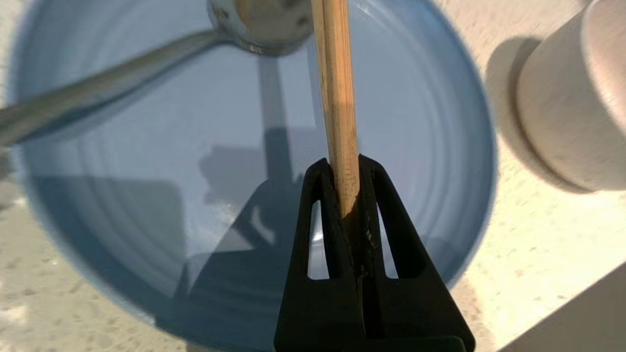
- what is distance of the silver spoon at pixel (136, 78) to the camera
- Approximately 5.8 in
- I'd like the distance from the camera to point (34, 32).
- Approximately 5.0 in
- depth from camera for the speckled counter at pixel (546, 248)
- Approximately 7.7 in
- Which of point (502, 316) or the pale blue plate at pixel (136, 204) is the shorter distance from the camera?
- The pale blue plate at pixel (136, 204)
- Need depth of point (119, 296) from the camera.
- Approximately 4.4 in
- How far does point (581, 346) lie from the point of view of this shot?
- Approximately 17.5 in
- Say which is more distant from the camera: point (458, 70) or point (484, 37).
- Point (484, 37)
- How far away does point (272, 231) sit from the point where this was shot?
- Approximately 5.8 in
